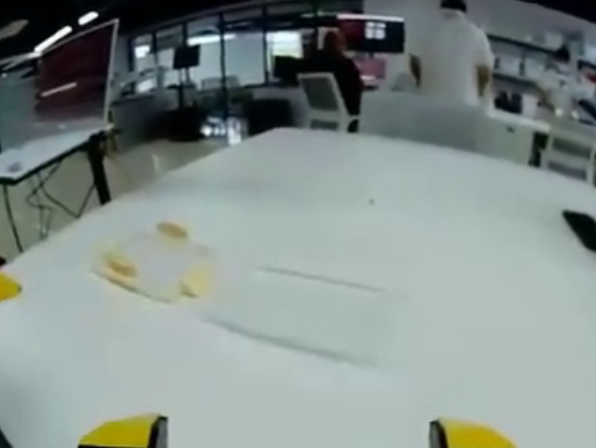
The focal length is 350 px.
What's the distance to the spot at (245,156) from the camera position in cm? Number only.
91.4

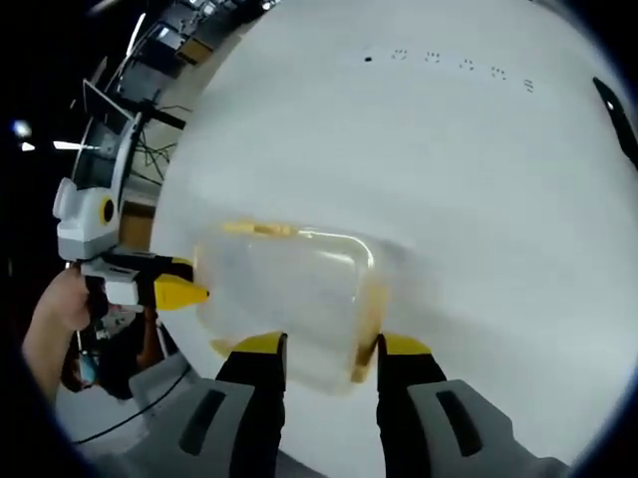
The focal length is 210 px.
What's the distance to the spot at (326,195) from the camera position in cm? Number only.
19.9

